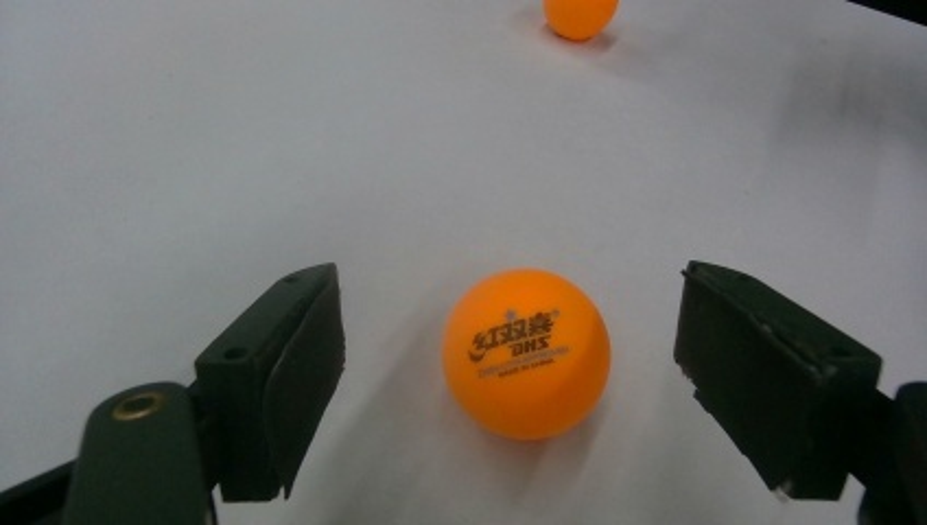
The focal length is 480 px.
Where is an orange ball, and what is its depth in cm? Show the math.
Pixel: (525, 333)
Endpoints: (526, 270), (526, 438)
Span in the image = 438 - 270 = 168 px
Real span: about 3.7 cm
Depth = focal length * real span / span in the image = 480 * 3.7 / 168 = 10.6 cm
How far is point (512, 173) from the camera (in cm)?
18.9
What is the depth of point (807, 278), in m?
0.171
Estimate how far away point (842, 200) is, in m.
0.202
